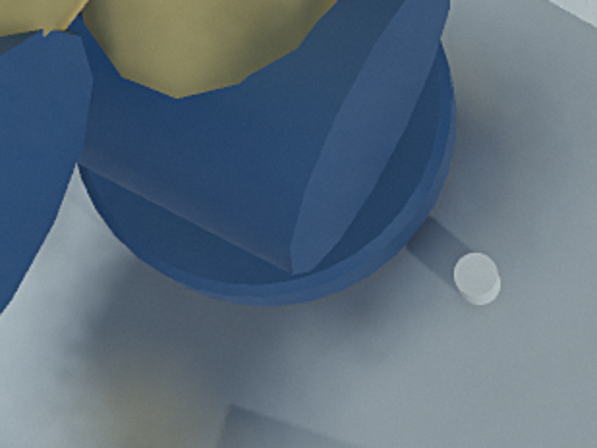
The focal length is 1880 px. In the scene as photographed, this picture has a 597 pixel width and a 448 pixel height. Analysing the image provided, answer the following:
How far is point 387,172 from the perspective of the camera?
683mm

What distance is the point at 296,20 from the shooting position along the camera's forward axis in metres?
0.540

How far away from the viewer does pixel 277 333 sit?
2.345ft

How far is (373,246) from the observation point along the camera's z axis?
681mm

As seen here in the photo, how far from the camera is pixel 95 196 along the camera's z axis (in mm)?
699
